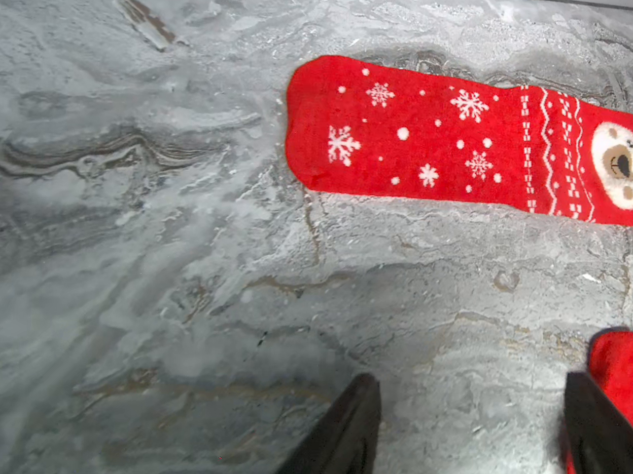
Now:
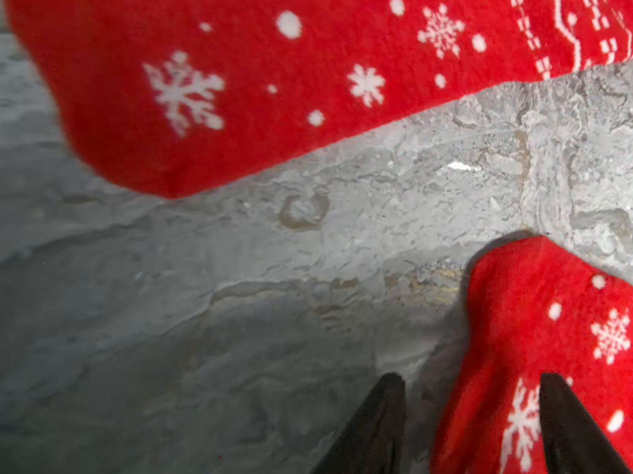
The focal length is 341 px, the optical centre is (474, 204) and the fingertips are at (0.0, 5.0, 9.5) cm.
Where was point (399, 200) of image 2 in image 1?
[555, 288]
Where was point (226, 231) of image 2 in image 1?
[468, 281]
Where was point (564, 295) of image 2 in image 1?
out of view
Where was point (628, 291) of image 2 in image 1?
out of view
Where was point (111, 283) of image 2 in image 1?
[413, 293]
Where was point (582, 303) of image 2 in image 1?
out of view
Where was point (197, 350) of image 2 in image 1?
[444, 344]
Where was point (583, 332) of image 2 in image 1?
out of view
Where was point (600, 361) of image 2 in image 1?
out of view
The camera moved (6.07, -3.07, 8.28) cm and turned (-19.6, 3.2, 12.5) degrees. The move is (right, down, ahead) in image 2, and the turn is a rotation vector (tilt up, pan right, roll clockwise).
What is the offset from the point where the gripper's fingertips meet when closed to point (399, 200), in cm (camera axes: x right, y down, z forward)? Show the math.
In image 1: (555, 288)
Lens distortion: small
With the camera's turn undone = (555, 288) rotated by (19.6, -3.2, -12.5) degrees = (537, 153)
Disparity in x = 537 - 399 = 138 px
Pixels from centre = 537 - 474 = 63 px
Depth = (focal length * move right - pixels from centre * move ahead) / disparity = (341 * 6.07 - 63 * 8.28) / 138 = (2069.87 - 521.64) / 138 = 1548.23 / 138 = 11.2 cm
Right of the camera = (x - centre x) * depth / focal length = (399 - 474) * 11.2 / 341 = -2.5 cm
Down from the camera = (y - centre y) * depth / focal length = (200 - 204) * 11.2 / 341 = -0.1 cm
Offset = (right, down, depth) - fingertips = (-2.5, -0.1, 11.2) - (0.0, 5.0, 9.5) = (-2.5, -5.1, 1.7) cm
Between the fingers? no
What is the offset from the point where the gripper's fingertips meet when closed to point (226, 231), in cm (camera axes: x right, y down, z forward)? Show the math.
In image 1: (468, 281)
Lens distortion: small
With the camera's turn undone = (468, 281) rotated by (19.6, -3.2, -12.5) degrees = (453, 165)
Disparity in x = 453 - 226 = 227 px
Pixels from centre = 453 - 474 = -21 px
Depth = (focal length * move right - pixels from centre * move ahead) / disparity = (341 * 6.07 - (-21) * 8.28) / 227 = (2069.87 - (-173.88)) / 227 = 2243.75 / 227 = 9.9 cm
Right of the camera = (x - centre x) * depth / focal length = (226 - 474) * 9.9 / 341 = -7.2 cm
Down from the camera = (y - centre y) * depth / focal length = (231 - 204) * 9.9 / 341 = 0.8 cm
Offset = (right, down, depth) - fingertips = (-7.2, 0.8, 9.9) - (0.0, 5.0, 9.5) = (-7.2, -4.2, 0.4) cm
Between the fingers? no
